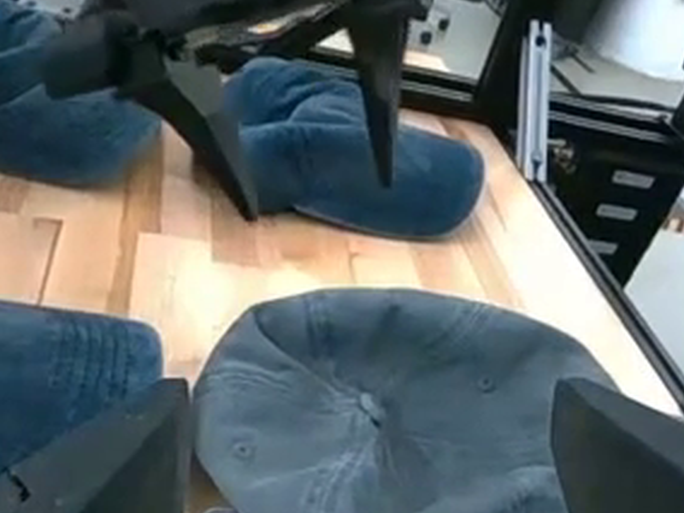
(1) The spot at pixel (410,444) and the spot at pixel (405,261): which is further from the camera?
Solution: The spot at pixel (405,261)
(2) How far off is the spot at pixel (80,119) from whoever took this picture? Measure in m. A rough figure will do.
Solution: 0.49 m
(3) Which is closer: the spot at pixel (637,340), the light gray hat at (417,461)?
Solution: The light gray hat at (417,461)
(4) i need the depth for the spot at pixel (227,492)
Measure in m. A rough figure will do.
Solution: 0.29 m
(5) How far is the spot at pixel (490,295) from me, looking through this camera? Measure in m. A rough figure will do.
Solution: 0.52 m
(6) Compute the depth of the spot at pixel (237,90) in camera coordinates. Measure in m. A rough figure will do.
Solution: 0.62 m
